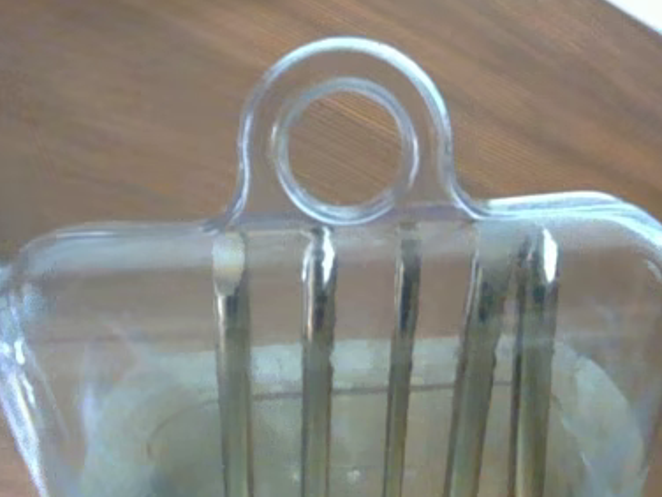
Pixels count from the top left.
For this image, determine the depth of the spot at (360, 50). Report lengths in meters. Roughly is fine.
0.36

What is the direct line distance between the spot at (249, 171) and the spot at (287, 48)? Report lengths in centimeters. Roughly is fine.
8

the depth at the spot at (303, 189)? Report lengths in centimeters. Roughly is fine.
34

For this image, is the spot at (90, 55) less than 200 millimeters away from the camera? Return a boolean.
False

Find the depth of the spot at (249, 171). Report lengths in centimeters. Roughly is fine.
35

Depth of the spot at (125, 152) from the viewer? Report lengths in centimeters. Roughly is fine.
34

